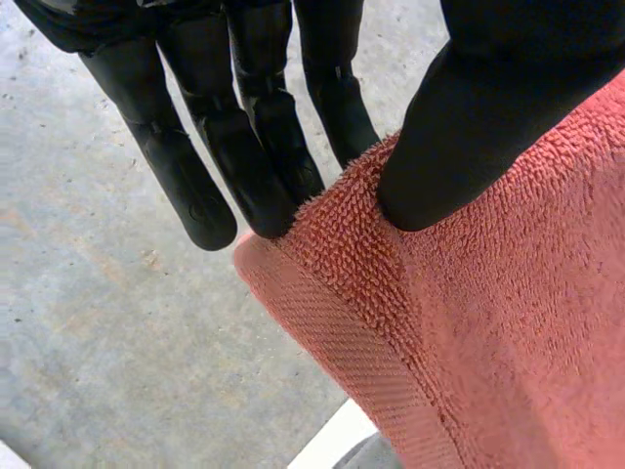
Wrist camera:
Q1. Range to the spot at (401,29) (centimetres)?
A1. I'd say 74.9 cm.

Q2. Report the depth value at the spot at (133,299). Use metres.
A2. Roughly 0.608 m.

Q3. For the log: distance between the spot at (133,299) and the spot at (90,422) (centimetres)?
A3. approx 19.6 cm

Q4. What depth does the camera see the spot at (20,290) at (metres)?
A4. Approximately 0.573 m.

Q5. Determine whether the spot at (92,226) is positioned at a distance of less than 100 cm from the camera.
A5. Yes

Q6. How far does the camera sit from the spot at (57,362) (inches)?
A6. The spot at (57,362) sits about 22.8 in away.

